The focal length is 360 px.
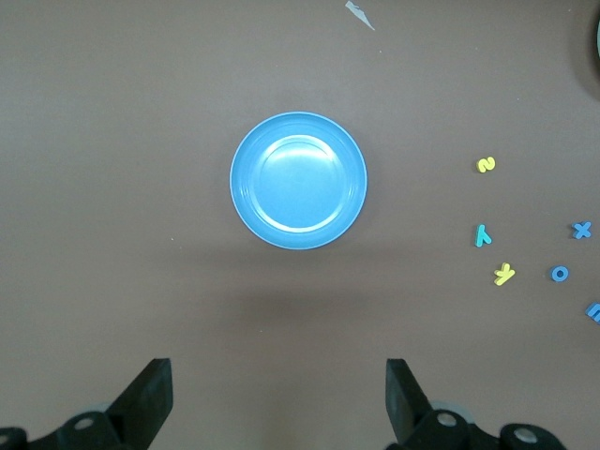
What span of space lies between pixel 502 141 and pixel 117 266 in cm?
62.0

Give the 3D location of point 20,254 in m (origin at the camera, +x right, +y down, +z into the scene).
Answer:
(-0.444, 0.040, 0.566)

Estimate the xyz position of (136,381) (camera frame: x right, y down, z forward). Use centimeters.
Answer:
(-5.9, 5.4, 12.8)

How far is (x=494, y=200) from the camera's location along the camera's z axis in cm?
55.1

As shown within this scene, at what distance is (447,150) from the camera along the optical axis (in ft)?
1.769

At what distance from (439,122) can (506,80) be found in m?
0.113

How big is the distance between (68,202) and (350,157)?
1.419 ft

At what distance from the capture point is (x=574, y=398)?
0.601 m

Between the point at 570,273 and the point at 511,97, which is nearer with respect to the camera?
the point at 511,97

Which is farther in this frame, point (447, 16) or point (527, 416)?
point (527, 416)

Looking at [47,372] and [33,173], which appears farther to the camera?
[47,372]

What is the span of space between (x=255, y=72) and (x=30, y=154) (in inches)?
14.17

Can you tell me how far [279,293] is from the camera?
1.884 feet

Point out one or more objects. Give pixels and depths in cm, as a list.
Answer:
- blue plate (298, 180): 53.9 cm

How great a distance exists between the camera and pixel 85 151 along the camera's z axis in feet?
1.774

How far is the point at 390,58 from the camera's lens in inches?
20.44

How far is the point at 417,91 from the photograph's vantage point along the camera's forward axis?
1.726 ft

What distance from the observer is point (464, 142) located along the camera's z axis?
1.762ft
